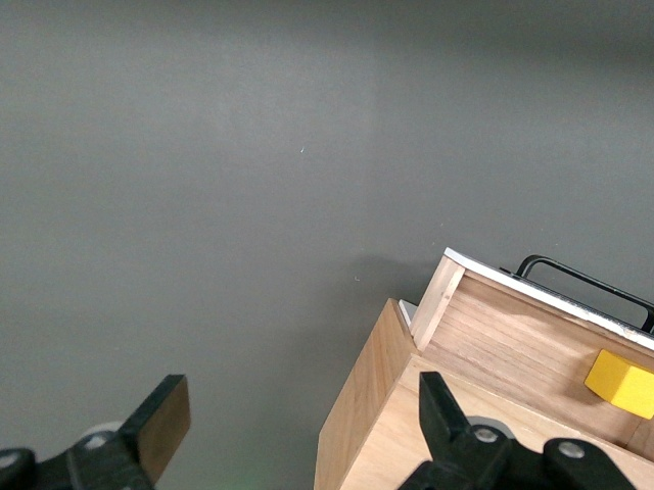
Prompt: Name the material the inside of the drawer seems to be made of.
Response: Wood

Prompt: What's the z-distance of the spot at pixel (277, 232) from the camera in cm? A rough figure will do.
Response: 59 centimeters

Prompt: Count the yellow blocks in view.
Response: One

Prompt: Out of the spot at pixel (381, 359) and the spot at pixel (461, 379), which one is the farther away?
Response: The spot at pixel (381, 359)

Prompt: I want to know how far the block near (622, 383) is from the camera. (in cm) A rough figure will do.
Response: 43 centimeters

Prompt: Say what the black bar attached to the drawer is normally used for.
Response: It is gripped to pull the drawer open or push it shut.

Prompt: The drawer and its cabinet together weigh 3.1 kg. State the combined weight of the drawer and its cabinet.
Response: 3.1 kg

